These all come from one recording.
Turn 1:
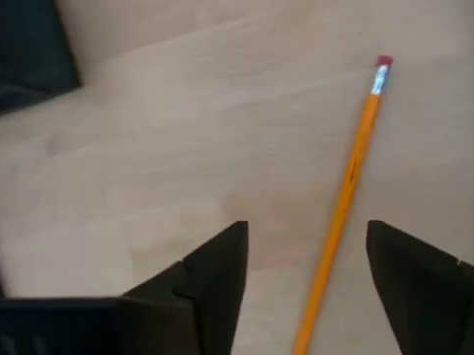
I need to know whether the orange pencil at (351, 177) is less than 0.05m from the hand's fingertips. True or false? false
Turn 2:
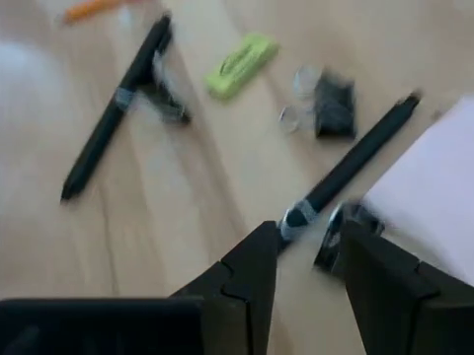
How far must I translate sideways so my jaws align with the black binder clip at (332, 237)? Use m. About 0.015m right, I think.
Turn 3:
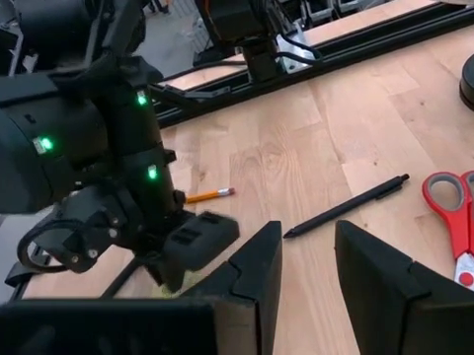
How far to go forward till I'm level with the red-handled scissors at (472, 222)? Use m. About 0.151m, forward only.
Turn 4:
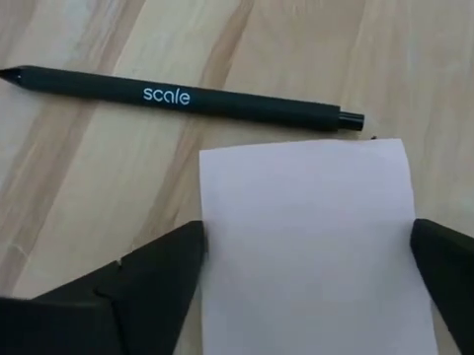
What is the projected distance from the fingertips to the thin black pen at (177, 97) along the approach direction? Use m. The thin black pen at (177, 97) is 0.017m ahead.
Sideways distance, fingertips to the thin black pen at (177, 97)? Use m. That's 0.045m left.
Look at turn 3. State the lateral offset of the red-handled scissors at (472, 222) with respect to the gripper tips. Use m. It's 0.161m right.
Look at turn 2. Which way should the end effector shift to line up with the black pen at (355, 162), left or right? right
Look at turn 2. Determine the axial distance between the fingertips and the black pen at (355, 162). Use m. 0.051m forward.
